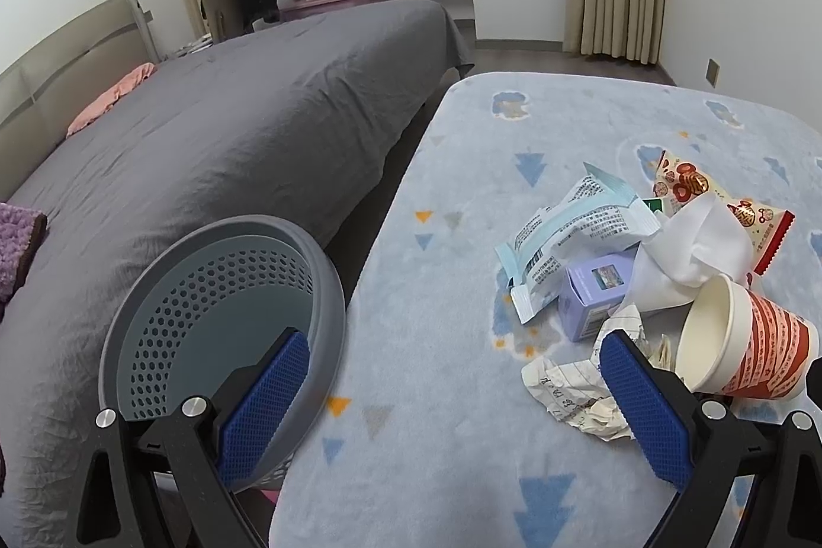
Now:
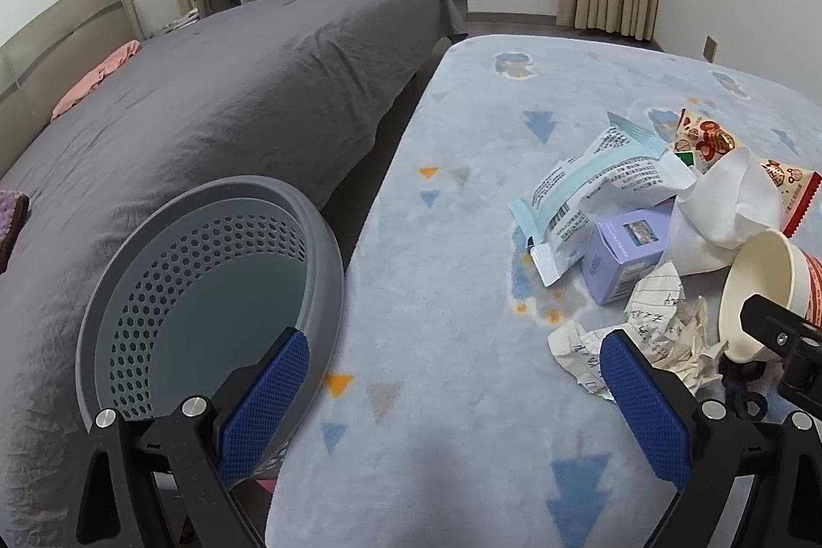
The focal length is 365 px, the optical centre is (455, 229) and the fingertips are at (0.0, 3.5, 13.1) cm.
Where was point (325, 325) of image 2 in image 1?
[328, 353]
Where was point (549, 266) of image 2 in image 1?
[525, 306]
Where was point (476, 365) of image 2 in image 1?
[458, 393]
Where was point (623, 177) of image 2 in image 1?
[591, 225]
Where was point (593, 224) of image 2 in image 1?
[564, 269]
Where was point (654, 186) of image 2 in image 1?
[620, 234]
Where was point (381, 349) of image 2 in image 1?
[376, 377]
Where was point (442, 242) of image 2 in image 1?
[433, 283]
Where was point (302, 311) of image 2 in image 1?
[308, 342]
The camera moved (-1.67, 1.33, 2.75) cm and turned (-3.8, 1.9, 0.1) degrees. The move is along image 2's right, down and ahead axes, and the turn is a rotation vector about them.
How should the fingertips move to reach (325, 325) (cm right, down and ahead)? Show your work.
In image 1: (328, 353)
Lens distortion: small
Corrected for the turn = (328, 353) rotated by (3.8, -1.9, -0.1) degrees = (317, 328)
Disparity in x = 317 - 325 = -8 px, too small to triangulate
Depth ~ 18.9 cm
Right of the camera ~ -7.3 cm
Down from the camera ~ 5.4 cm
Offset = (right, down, depth) - fingertips = (-7.3, 5.4, 18.9) - (0.0, 3.5, 13.1) = (-7.3, 1.9, 5.8) cm
Would closing now pinch that exact spot? no
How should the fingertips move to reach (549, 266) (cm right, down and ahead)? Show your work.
In image 1: (525, 306)
Lens distortion: small
Corrected for the turn = (525, 306) rotated by (3.8, -1.9, -0.1) degrees = (512, 281)
Disparity in x = 512 - 549 = -37 px
Pixels from centre = 512 - 455 = 57 px
Depth = (focal length * move right - pixels from centre * move ahead) / disparity = (365 * (-1.67) - 57 * 2.75) / (-37) = (-609.55 - 156.75) / (-37) = -766.3 / (-37) = 20.7 cm
Right of the camera ~ 5.5 cm
Down from the camera ~ 2.2 cm
Offset = (right, down, depth) - fingertips = (5.5, 2.2, 20.7) - (0.0, 3.5, 13.1) = (5.5, -1.3, 7.6) cm
Would closing now pinch that exact spot? no
